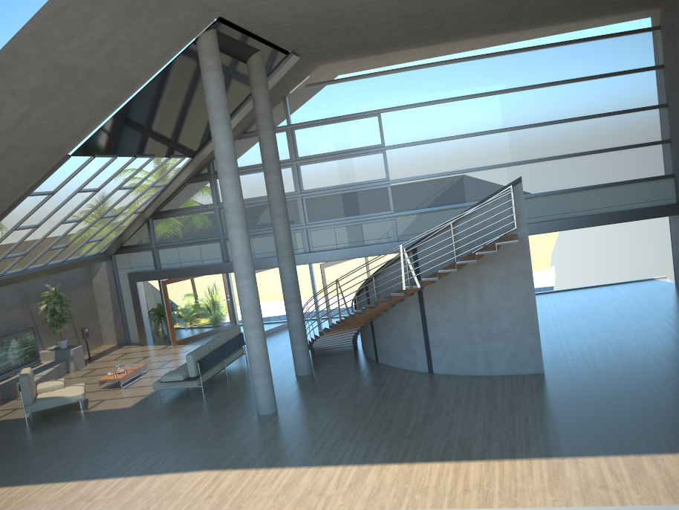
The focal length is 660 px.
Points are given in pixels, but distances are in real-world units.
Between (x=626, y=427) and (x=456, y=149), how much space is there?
31.1ft

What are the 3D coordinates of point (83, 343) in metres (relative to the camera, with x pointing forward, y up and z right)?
(20.36, -2.71, -7.88)

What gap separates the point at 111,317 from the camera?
2103cm

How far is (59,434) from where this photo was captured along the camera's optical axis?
12773 mm

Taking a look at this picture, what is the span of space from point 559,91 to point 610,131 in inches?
65.0

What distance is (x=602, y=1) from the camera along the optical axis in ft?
47.6

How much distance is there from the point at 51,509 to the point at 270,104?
8.54m

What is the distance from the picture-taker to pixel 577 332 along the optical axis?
14.5 metres

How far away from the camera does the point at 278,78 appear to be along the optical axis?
15757mm

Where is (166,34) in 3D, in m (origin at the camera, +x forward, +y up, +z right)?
(10.72, 3.57, -2.81)

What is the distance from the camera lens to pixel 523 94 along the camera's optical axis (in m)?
16.9

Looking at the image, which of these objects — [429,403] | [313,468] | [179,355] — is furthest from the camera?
[179,355]

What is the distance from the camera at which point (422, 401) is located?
1161 centimetres

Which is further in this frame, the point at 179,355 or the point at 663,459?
the point at 179,355

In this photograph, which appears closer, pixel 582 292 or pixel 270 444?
pixel 270 444

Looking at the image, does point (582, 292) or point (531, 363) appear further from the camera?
point (582, 292)

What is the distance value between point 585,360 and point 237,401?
22.4 ft

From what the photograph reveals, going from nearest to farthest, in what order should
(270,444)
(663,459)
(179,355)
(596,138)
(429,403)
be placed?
1. (663,459)
2. (270,444)
3. (429,403)
4. (596,138)
5. (179,355)

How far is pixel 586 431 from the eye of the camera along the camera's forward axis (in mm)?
9332

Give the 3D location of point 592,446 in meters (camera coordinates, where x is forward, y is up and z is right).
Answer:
(8.84, -2.57, 3.40)

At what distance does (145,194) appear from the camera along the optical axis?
57.1ft

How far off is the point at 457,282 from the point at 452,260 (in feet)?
1.38

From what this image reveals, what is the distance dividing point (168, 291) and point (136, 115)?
7808 millimetres
